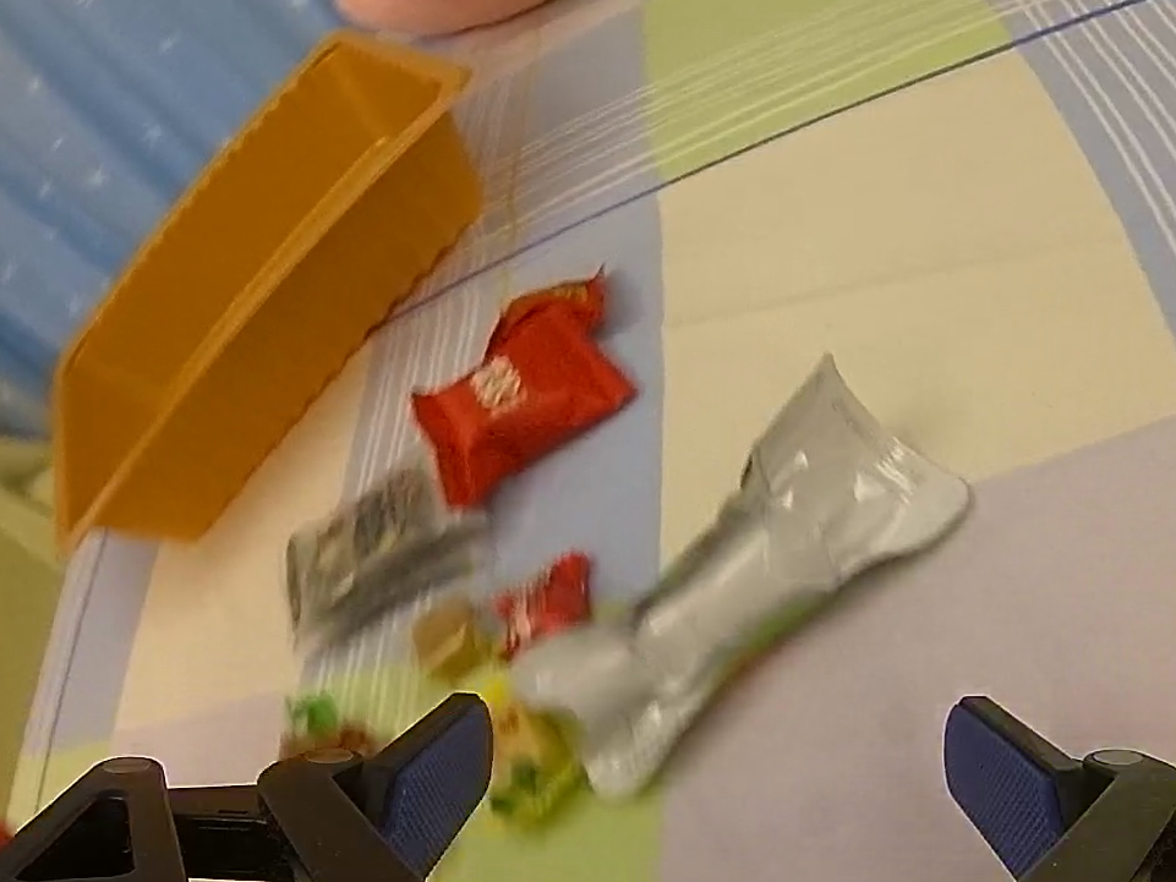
To bring the red packet seen at (546, 382) to the silver packet seen at (831, 498), is the motion to the right or to the left in the image?
=> right
The red packet seen at (546, 382) wider than 10 millimeters?
=> yes
